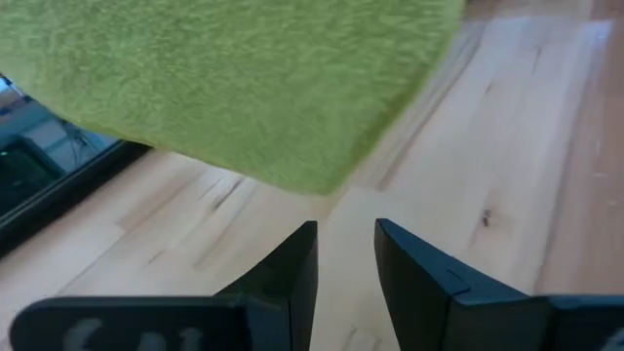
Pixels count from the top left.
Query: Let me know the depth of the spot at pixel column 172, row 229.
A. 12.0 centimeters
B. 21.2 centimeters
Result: B. 21.2 centimeters
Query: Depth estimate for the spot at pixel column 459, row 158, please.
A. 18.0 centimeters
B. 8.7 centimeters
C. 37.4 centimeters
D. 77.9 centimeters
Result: A. 18.0 centimeters
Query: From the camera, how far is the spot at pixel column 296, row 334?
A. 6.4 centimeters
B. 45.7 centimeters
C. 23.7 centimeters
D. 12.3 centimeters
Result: A. 6.4 centimeters
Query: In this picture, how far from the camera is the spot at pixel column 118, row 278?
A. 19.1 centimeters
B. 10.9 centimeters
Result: A. 19.1 centimeters
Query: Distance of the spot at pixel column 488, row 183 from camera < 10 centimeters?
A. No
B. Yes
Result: A. No
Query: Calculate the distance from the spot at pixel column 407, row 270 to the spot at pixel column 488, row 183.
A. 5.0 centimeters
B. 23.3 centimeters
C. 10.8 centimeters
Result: C. 10.8 centimeters
